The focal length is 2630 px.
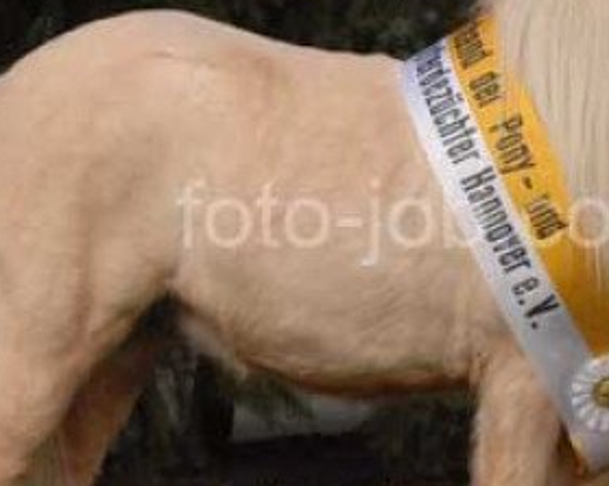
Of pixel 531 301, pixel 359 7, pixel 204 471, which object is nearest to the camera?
pixel 531 301

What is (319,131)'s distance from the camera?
649cm

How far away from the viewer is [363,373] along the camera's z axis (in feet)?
21.2

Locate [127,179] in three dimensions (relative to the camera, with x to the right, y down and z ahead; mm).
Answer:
(-440, -158, 6585)

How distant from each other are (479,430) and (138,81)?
4.07 feet

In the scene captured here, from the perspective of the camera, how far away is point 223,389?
974 cm

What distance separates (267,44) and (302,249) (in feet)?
2.17

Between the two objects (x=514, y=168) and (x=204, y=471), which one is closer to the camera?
(x=514, y=168)

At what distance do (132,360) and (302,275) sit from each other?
781mm

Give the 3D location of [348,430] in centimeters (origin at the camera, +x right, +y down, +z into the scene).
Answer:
(22, 94, 1320)

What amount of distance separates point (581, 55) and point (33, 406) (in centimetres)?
164

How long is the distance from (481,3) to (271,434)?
657cm

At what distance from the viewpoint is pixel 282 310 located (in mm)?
6456

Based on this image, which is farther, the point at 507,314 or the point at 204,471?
the point at 204,471

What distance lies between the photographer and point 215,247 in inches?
256

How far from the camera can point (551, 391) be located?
6.24 metres

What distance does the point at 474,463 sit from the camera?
635 cm

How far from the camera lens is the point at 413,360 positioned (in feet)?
20.9

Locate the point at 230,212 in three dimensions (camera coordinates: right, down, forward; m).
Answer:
(-0.18, -0.08, 6.49)

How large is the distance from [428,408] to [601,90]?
410cm

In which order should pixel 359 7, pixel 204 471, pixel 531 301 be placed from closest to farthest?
pixel 531 301, pixel 359 7, pixel 204 471

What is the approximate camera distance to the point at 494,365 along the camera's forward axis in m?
6.28

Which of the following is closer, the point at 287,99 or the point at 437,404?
the point at 287,99
